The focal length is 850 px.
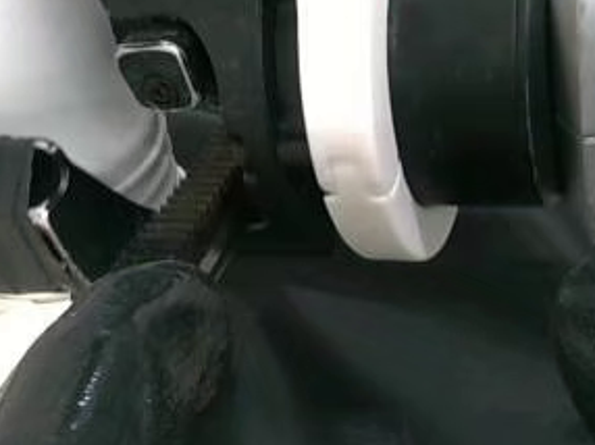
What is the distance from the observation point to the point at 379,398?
0.589 feet

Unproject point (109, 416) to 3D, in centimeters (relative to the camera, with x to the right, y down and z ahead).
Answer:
(-1.4, 1.5, 6.6)

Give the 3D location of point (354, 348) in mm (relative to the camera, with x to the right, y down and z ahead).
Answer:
(13, 28, 188)

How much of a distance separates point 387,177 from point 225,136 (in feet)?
0.092

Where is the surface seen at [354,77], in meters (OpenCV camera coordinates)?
(0.007, -0.018, 0.104)

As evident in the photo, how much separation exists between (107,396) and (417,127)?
57 mm

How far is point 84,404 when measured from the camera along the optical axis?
0.065 m

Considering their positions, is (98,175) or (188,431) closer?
(188,431)

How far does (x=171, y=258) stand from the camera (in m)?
0.106

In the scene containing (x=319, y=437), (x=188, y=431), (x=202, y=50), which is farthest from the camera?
(x=319, y=437)

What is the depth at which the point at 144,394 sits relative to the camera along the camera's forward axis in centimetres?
7.1

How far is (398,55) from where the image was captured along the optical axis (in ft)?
0.346

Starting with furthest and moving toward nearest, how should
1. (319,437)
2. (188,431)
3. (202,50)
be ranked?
(319,437) > (202,50) > (188,431)

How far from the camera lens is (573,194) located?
0.354ft

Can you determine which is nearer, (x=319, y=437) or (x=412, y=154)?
(x=412, y=154)

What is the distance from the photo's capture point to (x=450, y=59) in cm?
10.3

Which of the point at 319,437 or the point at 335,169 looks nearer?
the point at 335,169

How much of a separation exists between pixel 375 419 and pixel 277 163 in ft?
0.251

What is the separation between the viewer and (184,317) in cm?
8.6

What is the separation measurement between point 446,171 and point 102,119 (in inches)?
2.20

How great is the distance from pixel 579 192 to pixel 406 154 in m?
0.022

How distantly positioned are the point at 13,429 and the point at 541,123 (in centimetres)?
7.1

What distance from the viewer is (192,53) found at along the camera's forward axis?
0.406 feet
